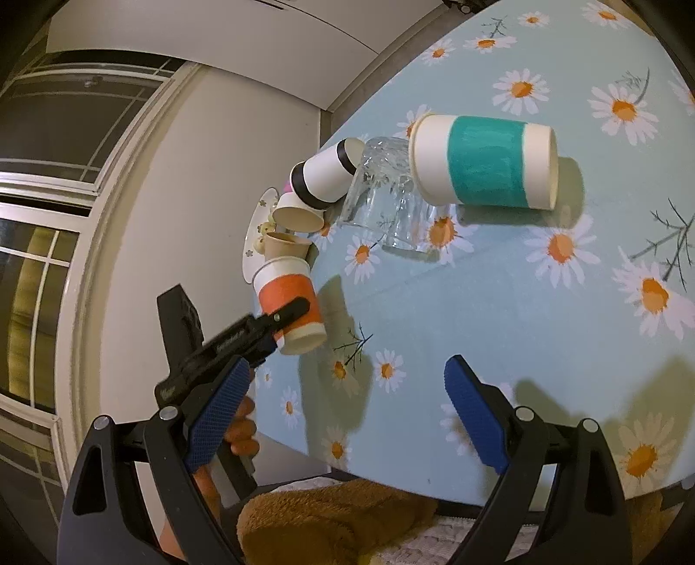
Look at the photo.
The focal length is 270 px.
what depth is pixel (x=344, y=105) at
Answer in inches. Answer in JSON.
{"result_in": 51.4}
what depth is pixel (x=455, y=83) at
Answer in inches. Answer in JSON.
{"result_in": 8.1}
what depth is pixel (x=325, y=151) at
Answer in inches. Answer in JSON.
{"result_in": 11.4}
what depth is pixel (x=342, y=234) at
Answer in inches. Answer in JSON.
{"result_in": 13.2}
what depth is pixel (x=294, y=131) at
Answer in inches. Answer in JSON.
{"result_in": 47.7}
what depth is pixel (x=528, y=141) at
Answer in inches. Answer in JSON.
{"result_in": 4.0}
